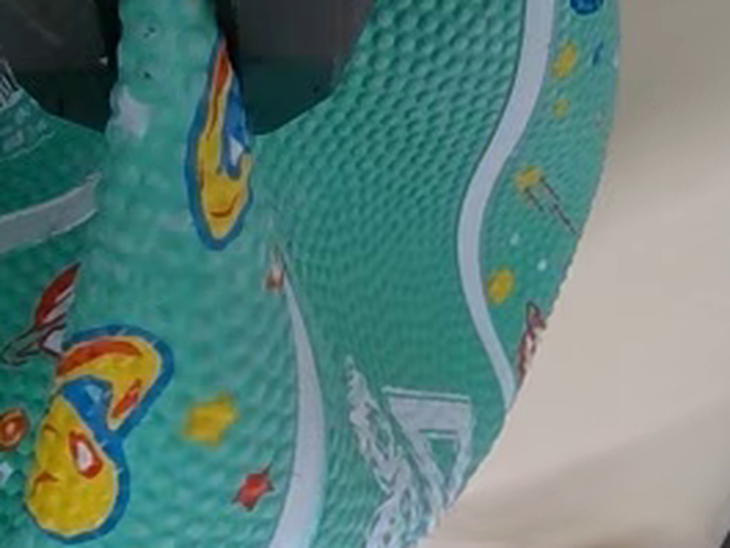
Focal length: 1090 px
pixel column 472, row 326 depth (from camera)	14.3cm
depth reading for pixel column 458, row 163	12.5cm
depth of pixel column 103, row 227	7.5cm
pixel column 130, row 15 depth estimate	6.9cm
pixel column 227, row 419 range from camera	8.2cm
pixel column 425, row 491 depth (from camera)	13.5cm
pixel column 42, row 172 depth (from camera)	11.9cm
